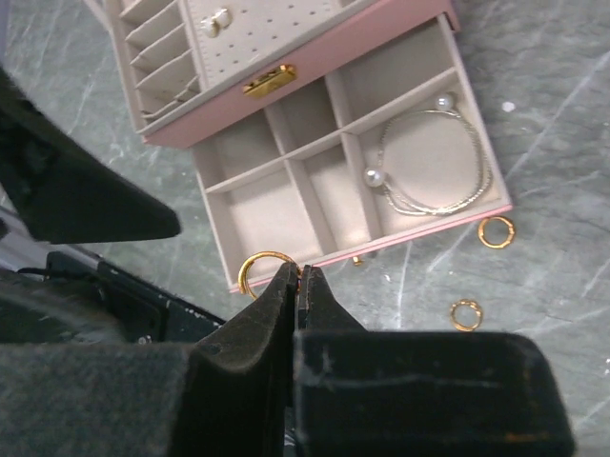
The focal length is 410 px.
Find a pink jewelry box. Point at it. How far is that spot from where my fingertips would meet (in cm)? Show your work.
Where the fingertips would meet: at (303, 278), depth ≈ 14.9 cm
Pink jewelry box: at (287, 143), depth ≈ 31.2 cm
Ahead = object depth − fingertip depth = 31.2 − 14.9 = 16.3 cm
Right of the fingertips ≈ -1.8 cm
Down from the fingertips ≈ -8.1 cm
Straight-line distance = √(ahead² + right² + down²) = √(16.3² + (-1.8)² + (-8.1)²) = 18.3 cm
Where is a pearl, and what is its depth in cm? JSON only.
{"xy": [375, 176], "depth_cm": 28.7}
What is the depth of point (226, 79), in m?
0.264
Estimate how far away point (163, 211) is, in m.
0.189
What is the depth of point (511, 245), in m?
0.266
